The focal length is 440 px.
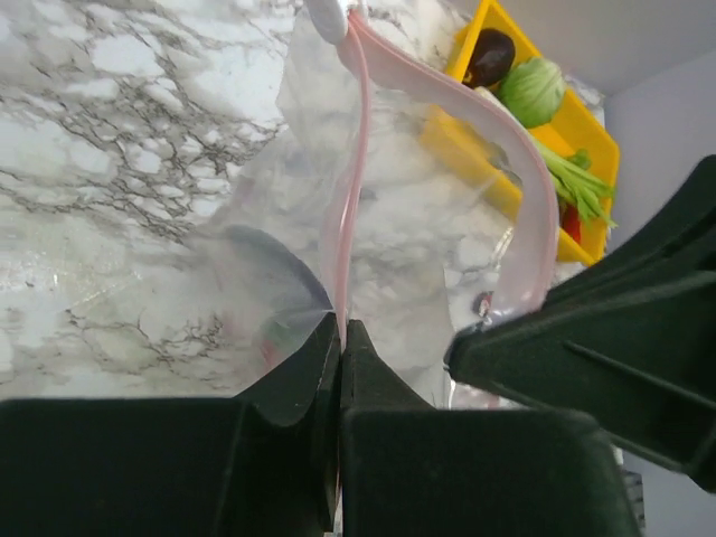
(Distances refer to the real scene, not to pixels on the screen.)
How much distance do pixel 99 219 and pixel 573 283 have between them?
37.4 centimetres

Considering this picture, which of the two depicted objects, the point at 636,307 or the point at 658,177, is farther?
the point at 658,177

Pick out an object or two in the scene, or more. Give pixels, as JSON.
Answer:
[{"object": "pink zipper", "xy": [349, 224]}]

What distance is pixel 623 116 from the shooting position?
2.892 ft

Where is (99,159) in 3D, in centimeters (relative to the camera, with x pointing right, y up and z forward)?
(-22.6, 9.9, 37.5)

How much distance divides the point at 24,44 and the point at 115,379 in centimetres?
28.5

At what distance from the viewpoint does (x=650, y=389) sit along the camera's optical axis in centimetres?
14.1

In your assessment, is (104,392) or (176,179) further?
(176,179)

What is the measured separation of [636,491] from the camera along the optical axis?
2.569 ft

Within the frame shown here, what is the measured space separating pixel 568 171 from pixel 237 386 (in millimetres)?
574

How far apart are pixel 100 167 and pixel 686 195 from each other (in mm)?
411

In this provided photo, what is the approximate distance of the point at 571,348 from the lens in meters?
0.136

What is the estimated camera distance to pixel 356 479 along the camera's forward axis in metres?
0.032

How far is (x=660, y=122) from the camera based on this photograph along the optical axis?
821mm

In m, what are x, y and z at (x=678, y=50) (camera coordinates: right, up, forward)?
(0.558, 0.392, 0.761)

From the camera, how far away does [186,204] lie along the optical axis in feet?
1.350

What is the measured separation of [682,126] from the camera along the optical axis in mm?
788

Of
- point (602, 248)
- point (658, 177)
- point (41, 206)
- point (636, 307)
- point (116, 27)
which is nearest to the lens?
point (636, 307)
